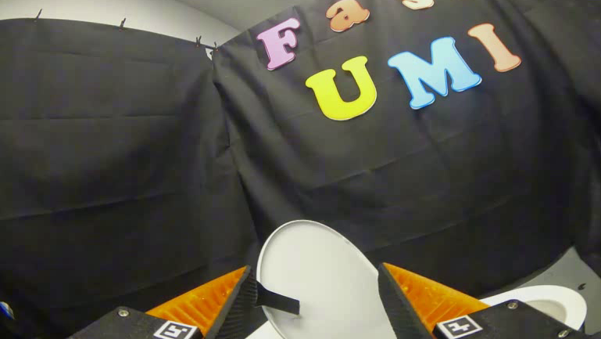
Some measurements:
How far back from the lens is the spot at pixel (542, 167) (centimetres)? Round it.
Roughly 73 cm from the viewpoint.

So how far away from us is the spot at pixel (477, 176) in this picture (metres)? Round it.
The spot at pixel (477, 176) sits about 0.86 m away.

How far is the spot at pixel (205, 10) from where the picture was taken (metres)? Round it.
The depth is 1.38 m.

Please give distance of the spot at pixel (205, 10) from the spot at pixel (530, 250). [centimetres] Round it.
Somewhere around 253 cm.

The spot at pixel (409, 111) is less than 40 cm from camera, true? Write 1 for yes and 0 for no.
0

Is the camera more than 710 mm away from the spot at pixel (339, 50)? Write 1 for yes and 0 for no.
1

